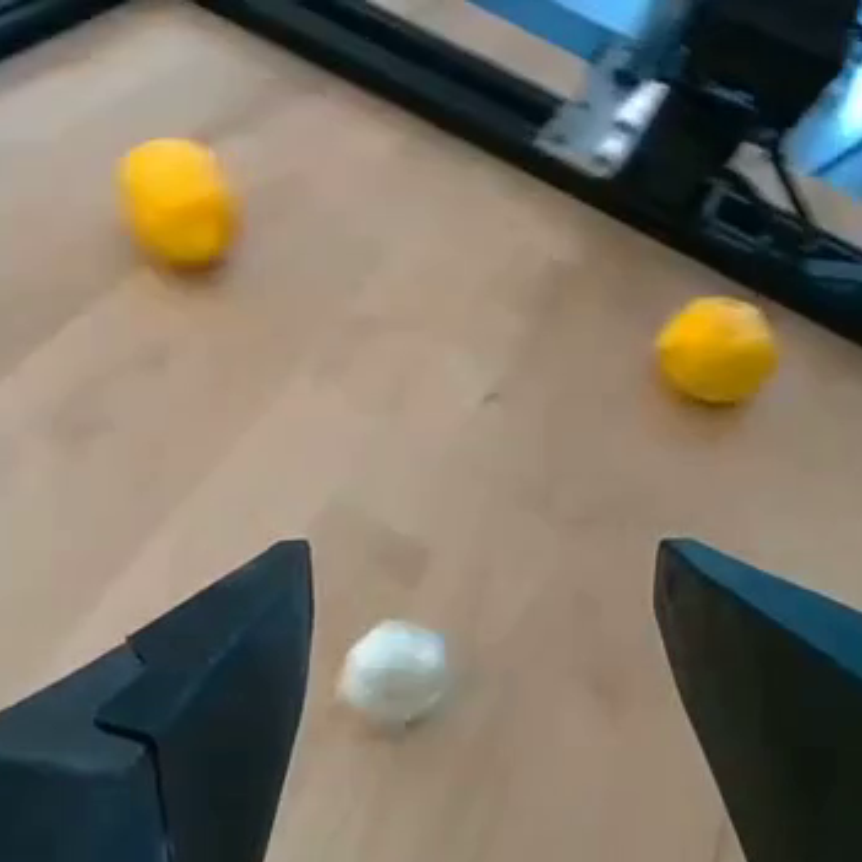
The horizontal offset in the image from the tool tip to the yellow lemon at (713, 340) is 137 millimeters to the right.
To be level with the yellow lemon at (713, 340), the gripper must still advance 288 millimeters.
